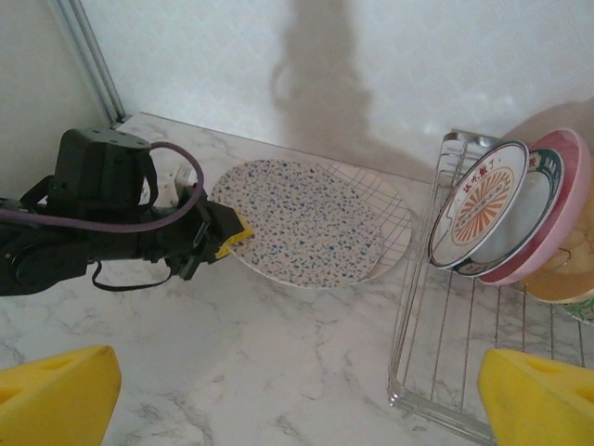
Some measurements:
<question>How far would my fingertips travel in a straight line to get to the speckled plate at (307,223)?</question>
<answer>Around 17.2 in to the speckled plate at (307,223).</answer>
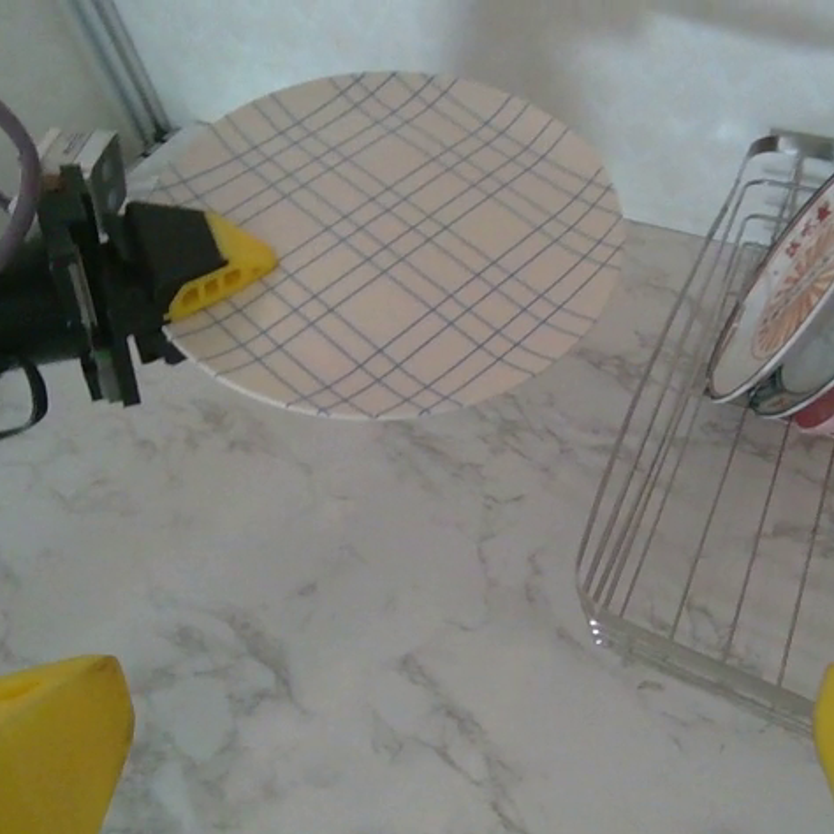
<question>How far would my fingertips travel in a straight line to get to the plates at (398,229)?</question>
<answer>Around 12.3 in to the plates at (398,229).</answer>
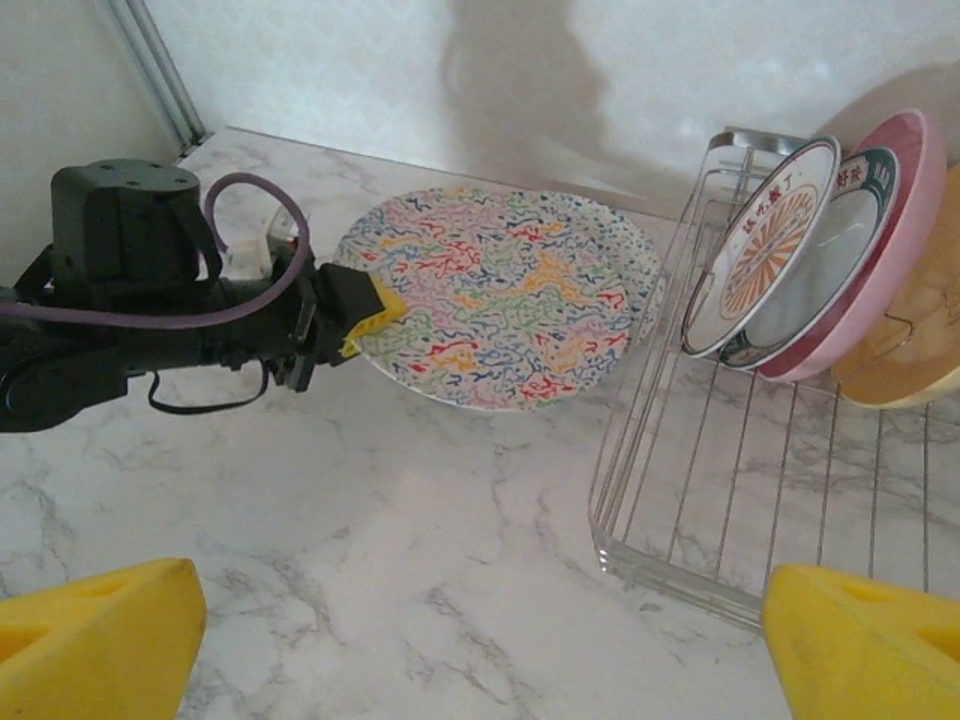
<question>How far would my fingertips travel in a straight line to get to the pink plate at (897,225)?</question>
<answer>Around 13.5 in to the pink plate at (897,225).</answer>
